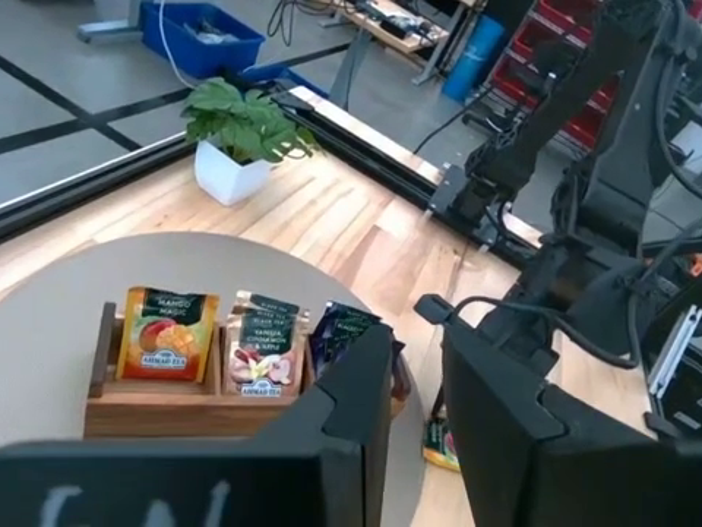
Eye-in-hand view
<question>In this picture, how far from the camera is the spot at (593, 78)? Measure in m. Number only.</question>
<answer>0.543</answer>
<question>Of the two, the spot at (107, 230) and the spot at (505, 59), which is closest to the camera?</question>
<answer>spot at (107, 230)</answer>
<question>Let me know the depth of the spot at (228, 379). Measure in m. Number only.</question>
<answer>0.371</answer>
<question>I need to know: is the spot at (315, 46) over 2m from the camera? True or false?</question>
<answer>True.</answer>
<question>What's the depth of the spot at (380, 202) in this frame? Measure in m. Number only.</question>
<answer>0.745</answer>
